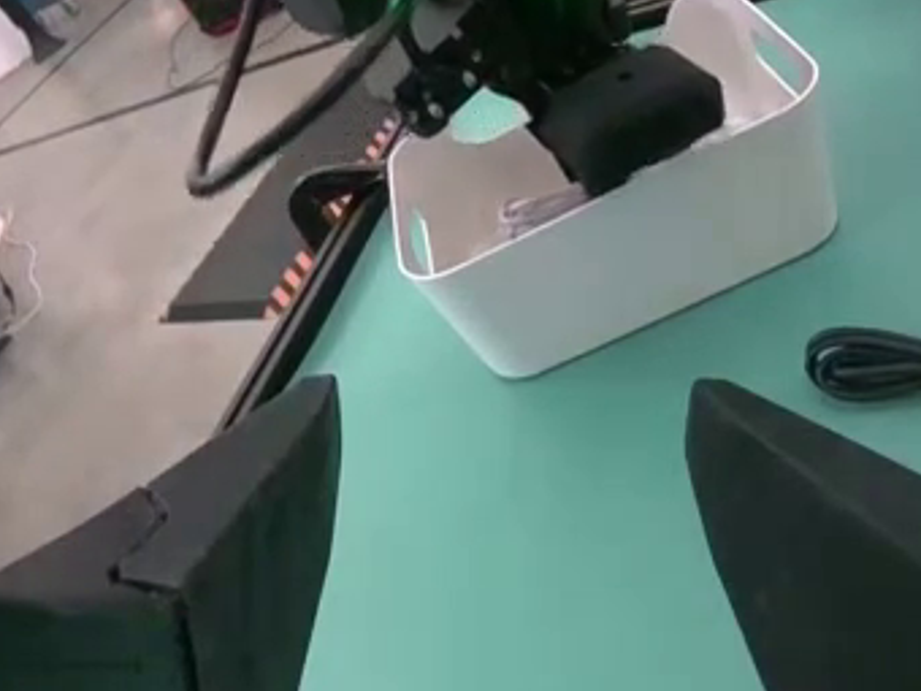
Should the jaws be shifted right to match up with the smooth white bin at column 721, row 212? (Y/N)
Y.
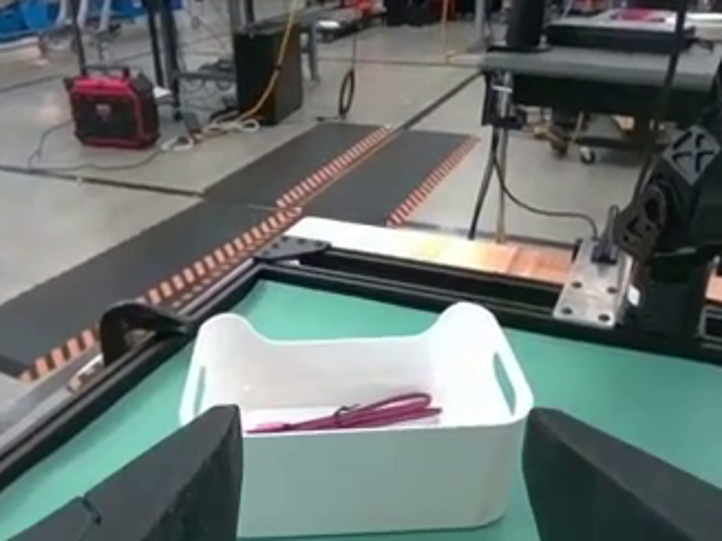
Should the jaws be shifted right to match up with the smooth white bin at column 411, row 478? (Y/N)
Y.
